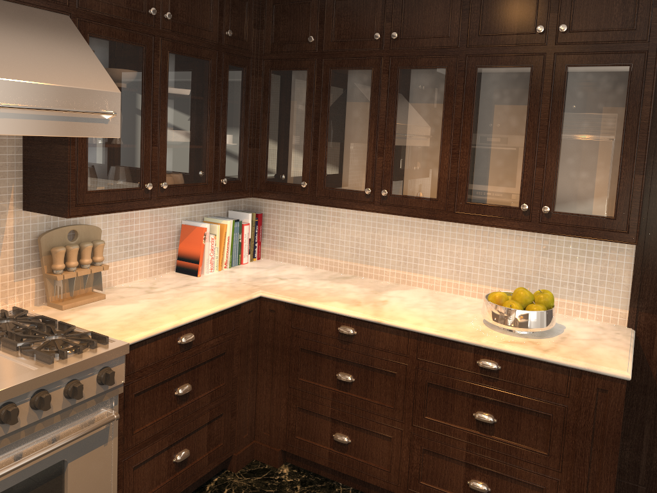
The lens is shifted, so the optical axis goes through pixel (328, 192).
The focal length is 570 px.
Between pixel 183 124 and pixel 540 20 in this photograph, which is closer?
pixel 540 20

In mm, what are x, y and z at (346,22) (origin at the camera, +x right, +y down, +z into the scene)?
(92, -887, 2942)

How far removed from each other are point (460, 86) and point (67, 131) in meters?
1.70

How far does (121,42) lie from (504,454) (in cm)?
236

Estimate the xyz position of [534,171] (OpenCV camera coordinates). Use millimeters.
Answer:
(915, -94, 2521)

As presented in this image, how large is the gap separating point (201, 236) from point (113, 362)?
1.12m

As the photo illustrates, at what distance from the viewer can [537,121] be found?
250 centimetres

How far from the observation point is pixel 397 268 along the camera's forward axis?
3.20 metres

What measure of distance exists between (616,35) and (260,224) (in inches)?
87.4

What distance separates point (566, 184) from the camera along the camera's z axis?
8.08 ft

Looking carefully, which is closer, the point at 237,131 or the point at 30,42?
the point at 30,42

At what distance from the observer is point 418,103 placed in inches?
109

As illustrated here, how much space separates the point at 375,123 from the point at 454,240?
76 centimetres

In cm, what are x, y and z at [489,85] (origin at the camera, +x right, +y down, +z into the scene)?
(74, -49, 259)

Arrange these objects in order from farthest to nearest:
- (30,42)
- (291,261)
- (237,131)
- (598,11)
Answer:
(291,261) → (237,131) → (598,11) → (30,42)

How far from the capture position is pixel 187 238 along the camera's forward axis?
317 cm

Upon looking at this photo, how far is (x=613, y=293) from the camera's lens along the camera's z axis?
2.66 metres

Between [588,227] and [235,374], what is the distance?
5.87 feet

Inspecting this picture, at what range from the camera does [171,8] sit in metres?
2.64

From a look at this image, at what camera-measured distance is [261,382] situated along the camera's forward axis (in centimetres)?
296

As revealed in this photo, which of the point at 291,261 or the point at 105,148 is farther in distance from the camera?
the point at 291,261

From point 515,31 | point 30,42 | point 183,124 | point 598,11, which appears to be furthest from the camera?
point 183,124

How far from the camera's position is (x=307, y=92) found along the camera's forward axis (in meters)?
3.07
